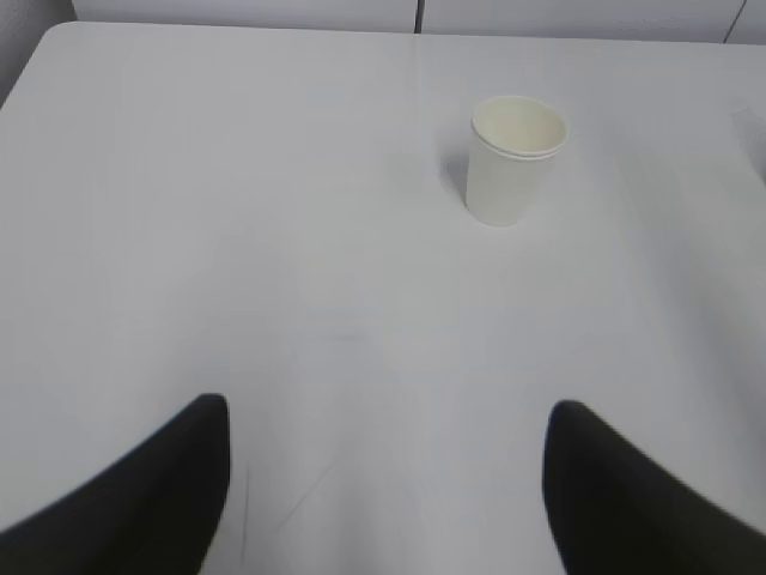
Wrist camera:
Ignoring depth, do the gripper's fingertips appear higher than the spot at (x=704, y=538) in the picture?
Yes.

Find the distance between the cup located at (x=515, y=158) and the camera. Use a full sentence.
Measured from the camera, the cup located at (x=515, y=158) is 16.6 inches away.

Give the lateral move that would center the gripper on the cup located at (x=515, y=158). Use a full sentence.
I need to move sideways to line up with the cup located at (x=515, y=158), and the move is 3.5 inches to the right.

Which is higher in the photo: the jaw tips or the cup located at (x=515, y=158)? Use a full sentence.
The cup located at (x=515, y=158) is higher in the photo.

